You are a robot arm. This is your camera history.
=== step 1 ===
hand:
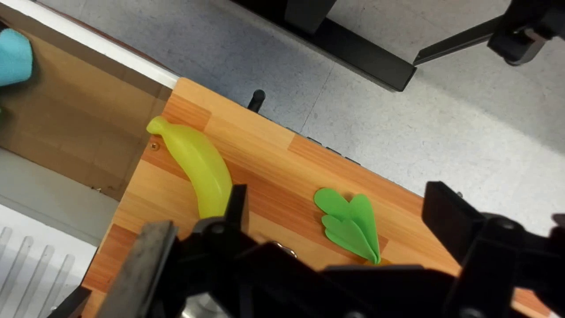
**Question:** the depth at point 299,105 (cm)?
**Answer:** 82.4 centimeters

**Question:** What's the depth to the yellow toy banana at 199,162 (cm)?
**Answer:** 24.1 centimeters

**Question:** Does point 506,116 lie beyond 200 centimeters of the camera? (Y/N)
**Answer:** N

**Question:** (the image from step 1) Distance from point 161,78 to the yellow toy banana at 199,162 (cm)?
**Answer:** 8.6 centimeters

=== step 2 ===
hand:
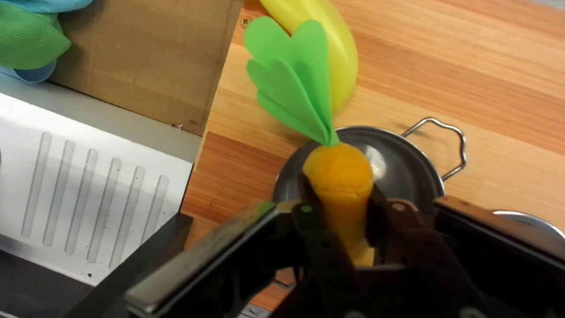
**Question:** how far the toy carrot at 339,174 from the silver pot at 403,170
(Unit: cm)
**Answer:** 6.6 centimeters

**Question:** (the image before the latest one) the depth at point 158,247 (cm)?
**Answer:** 9.7 centimeters

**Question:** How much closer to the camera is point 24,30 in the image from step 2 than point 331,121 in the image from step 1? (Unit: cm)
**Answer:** 57.6 centimeters

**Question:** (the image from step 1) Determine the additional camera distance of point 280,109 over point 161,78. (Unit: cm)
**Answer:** 55.1 centimeters

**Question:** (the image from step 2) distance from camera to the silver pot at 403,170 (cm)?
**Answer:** 19.6 centimeters

